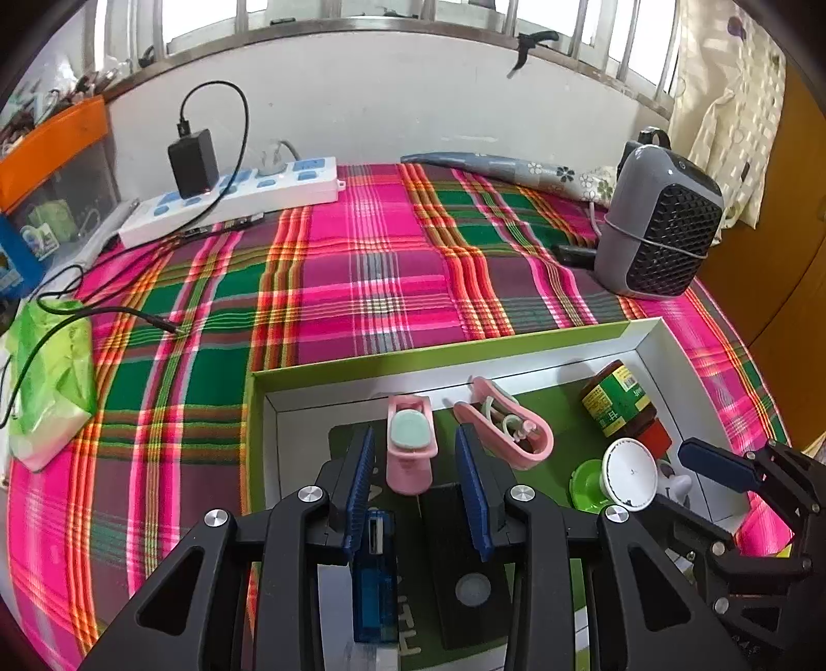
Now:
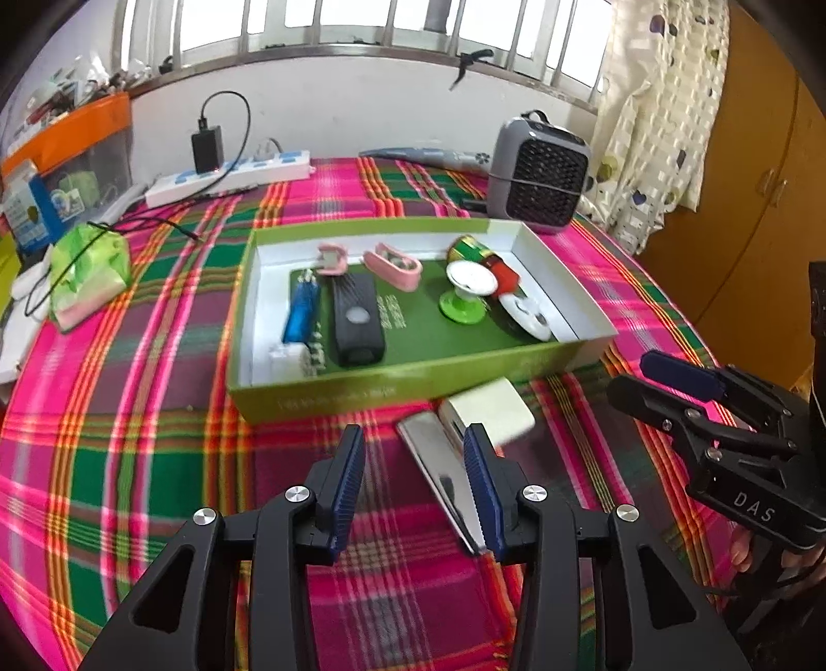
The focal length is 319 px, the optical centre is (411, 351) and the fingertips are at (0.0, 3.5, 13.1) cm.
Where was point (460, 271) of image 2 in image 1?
[619, 472]
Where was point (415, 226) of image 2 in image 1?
[526, 345]
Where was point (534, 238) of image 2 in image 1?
[671, 341]
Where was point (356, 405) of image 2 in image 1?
out of view
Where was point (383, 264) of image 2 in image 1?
[490, 433]
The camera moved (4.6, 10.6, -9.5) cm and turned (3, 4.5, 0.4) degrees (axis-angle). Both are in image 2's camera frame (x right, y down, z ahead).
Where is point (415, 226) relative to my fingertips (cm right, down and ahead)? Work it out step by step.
Match in image 1: (526, 345)
Lens distortion: small
Without the rotation = (526, 345) rotated by (-3, -4.5, -0.4) degrees = (498, 361)
Shift in y = 361 − 226 = 135 px
Pixels from centre = 361 − 351 = 10 px
Depth = (focal length × move down − pixels from centre × move ahead) ÷ shift = (319 × 10.6 − 10 × (-9.5)) ÷ 135 = (3381.4 − (-95)) ÷ 135 = 3476.4 ÷ 135 = 25.8 cm
Right of the camera ≈ 0.3 cm
Down from the camera ≈ -10.6 cm
From the fingertips = (right, down, depth) − fingertips = (0.3, -10.6, 25.8) − (0.0, 3.5, 13.1) = (0.3, -14.1, 12.7) cm
Is that point where the fingertips would close? no
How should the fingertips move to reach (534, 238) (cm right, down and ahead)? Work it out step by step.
Match in image 1: (671, 341)
Lens distortion: too large to triangulate
Depth ≈ 26.0 cm
Right of the camera ≈ 11.0 cm
Down from the camera ≈ -10.1 cm
From the fingertips = (right, down, depth) − fingertips = (11.0, -10.1, 26.0) − (0.0, 3.5, 13.1) = (11.0, -13.6, 12.9) cm
Is that point where the fingertips would close? no
